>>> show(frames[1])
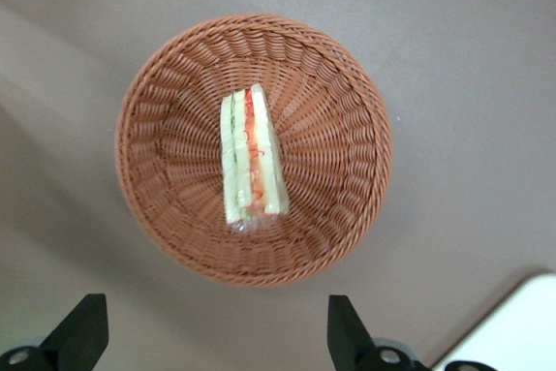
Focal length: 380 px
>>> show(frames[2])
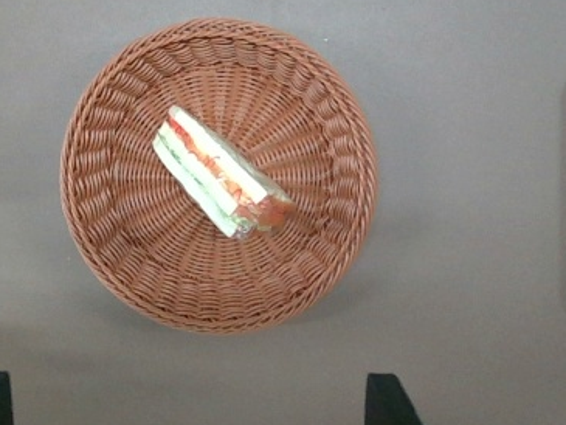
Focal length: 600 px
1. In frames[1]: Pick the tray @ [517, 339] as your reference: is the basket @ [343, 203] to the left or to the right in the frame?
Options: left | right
left
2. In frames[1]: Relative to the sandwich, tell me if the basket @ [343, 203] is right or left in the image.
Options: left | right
right
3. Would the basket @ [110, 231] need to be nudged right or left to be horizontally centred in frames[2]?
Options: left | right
right
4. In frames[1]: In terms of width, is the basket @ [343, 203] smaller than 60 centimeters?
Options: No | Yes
Yes
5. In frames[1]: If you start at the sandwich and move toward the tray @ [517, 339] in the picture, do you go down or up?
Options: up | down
down
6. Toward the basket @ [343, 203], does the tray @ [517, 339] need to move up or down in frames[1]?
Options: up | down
up
